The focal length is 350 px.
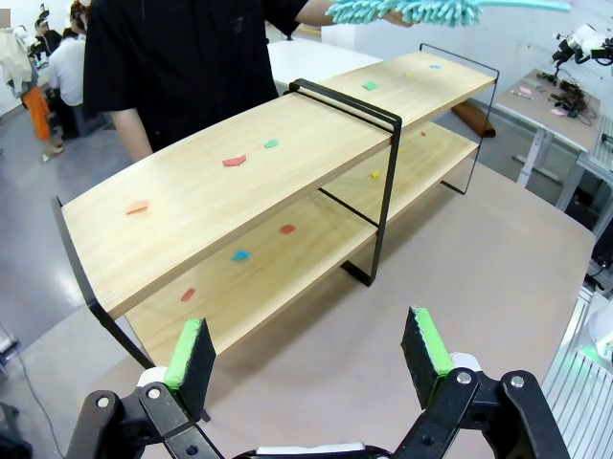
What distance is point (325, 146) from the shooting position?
415 millimetres

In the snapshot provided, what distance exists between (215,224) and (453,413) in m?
0.286

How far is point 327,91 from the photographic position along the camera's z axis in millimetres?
486

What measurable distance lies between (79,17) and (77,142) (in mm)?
1211

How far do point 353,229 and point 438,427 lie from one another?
19.64 inches

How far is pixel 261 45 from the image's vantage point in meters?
0.780

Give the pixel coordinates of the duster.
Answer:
(407, 10)

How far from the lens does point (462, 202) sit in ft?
2.781

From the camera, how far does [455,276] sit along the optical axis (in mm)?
688

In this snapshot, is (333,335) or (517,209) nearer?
(333,335)

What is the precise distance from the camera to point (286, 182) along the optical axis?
0.368 metres

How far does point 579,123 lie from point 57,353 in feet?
9.821

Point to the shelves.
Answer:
(250,183)

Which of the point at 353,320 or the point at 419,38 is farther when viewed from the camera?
the point at 419,38

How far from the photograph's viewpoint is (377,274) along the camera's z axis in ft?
2.295

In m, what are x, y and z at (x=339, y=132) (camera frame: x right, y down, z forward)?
(0.043, -0.133, 0.439)

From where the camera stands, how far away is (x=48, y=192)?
2269 mm

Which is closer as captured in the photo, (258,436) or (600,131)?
(258,436)

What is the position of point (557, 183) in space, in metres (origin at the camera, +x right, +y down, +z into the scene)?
(1.881, -0.385, 2.107)
